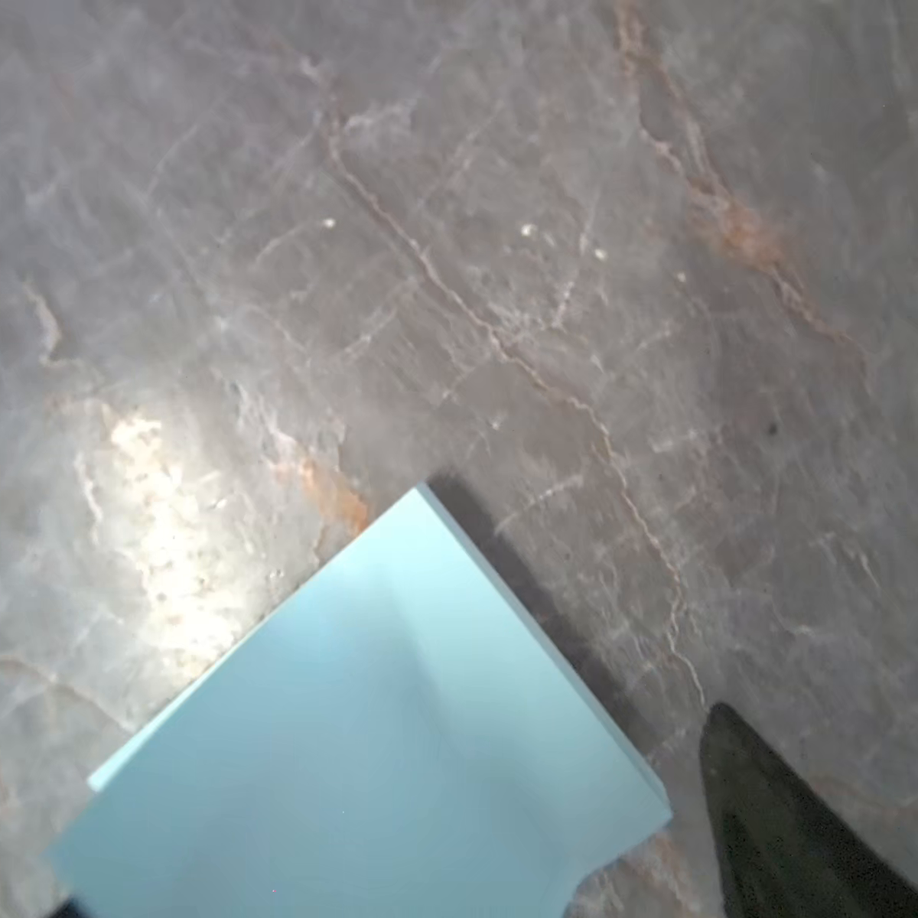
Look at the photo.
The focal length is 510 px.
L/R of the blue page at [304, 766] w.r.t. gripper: left
